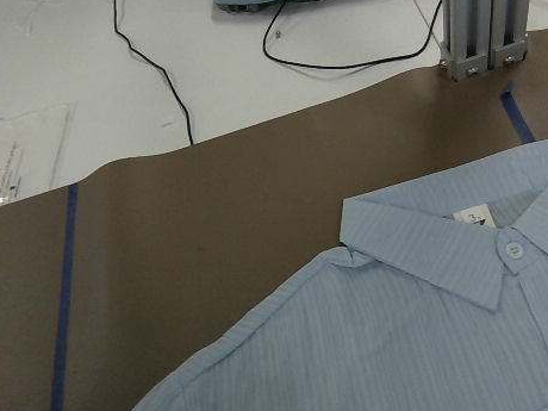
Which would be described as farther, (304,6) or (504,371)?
(304,6)

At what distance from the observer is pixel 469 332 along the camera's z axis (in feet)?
1.193

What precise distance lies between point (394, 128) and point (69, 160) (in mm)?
443

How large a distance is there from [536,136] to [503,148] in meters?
0.028

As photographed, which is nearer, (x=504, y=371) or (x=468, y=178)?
(x=504, y=371)

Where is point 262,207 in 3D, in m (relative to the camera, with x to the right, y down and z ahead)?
(-0.009, 0.002, 0.465)

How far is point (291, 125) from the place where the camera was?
505 mm

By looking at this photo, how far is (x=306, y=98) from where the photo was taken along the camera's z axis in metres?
0.668

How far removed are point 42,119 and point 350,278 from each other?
557mm

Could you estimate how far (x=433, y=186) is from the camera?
43.0cm

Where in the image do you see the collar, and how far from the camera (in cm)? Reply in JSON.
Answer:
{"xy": [489, 240], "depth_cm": 39.3}

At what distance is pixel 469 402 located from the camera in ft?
1.119

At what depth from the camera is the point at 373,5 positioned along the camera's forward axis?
72.5 cm

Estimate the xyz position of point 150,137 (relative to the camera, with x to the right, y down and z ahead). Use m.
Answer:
(-0.156, -0.086, 0.702)

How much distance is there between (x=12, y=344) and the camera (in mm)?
461

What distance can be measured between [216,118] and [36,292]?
0.305 metres

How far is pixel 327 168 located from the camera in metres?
0.469

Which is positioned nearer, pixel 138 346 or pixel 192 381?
pixel 192 381
